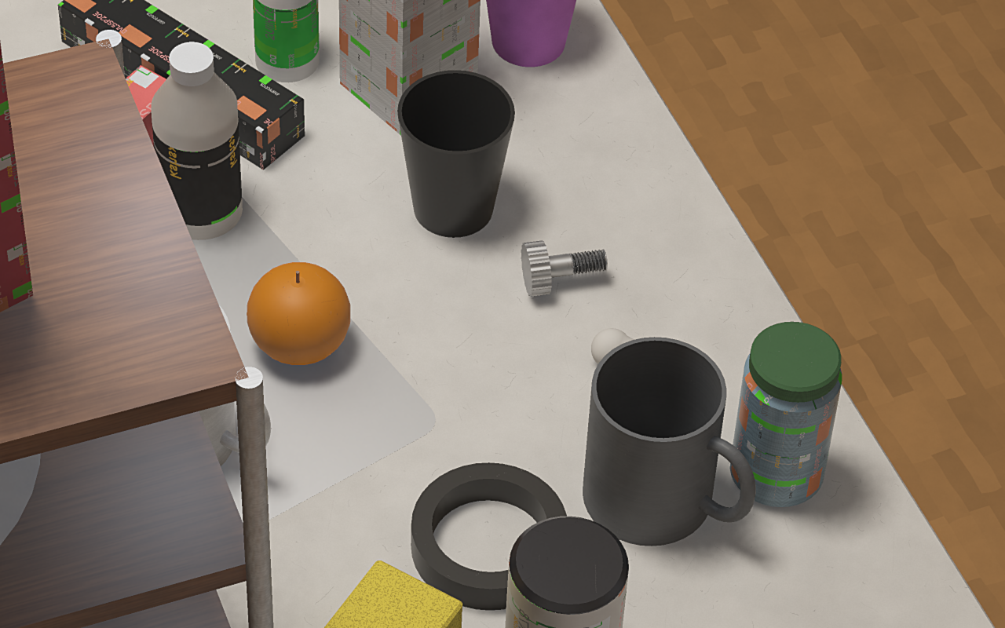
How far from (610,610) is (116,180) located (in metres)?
0.468

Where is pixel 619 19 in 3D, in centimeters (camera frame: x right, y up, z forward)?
(13.5, 34.1, 349.9)

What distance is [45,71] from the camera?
161.4 cm

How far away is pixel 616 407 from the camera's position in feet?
6.626

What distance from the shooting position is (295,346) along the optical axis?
205.9 cm

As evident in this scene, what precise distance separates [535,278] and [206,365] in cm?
65.9

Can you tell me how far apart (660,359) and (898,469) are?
3.735 ft

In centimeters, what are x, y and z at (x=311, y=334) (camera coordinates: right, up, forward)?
(-13.0, -1.4, 205.5)

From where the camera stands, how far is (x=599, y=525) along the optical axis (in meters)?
1.882

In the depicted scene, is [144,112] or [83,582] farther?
[144,112]

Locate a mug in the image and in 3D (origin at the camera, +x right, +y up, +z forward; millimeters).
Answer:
(659, 471), at (101, -101, 1947)

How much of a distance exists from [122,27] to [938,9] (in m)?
1.506

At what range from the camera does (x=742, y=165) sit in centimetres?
335.4

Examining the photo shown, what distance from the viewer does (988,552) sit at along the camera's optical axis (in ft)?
9.903

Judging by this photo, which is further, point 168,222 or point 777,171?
point 777,171

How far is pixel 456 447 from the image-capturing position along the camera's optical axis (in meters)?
2.057

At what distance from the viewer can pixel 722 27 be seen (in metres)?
3.495

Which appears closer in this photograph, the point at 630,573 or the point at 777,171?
the point at 630,573
